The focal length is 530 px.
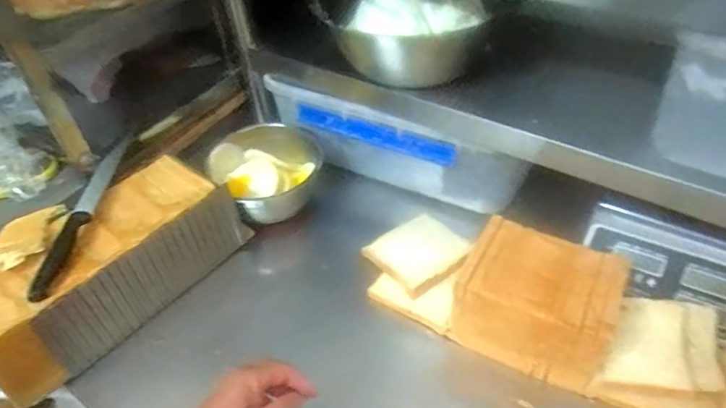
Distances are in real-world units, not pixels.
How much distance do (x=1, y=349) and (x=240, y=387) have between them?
307mm

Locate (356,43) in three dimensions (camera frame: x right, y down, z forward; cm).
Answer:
(-0.8, -19.7, 65.3)

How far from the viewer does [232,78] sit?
890 mm

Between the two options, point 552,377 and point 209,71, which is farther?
point 209,71

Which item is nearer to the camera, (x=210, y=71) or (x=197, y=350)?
(x=197, y=350)

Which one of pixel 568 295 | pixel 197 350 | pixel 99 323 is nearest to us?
pixel 568 295

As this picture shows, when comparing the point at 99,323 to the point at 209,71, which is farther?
the point at 209,71

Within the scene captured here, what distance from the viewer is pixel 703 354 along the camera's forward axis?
1.901ft

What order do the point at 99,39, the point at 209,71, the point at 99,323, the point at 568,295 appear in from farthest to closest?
the point at 209,71
the point at 99,39
the point at 99,323
the point at 568,295

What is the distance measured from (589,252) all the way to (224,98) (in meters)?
0.61

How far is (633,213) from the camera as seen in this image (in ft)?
2.13

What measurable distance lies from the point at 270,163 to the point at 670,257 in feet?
1.81

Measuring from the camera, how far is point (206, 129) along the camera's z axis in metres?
0.88

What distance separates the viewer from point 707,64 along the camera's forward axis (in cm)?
47.0

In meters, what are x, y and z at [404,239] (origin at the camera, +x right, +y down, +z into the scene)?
(0.058, 0.049, 0.745)

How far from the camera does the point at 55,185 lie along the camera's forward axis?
74.2 cm

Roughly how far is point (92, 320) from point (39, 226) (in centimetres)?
14.8

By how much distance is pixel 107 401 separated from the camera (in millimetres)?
679

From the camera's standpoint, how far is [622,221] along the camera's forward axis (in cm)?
65.7

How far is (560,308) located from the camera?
552 mm

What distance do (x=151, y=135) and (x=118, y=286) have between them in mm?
260

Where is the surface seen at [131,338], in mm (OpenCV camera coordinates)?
(-297, 173, 682)

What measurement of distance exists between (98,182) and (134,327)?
19.8 centimetres
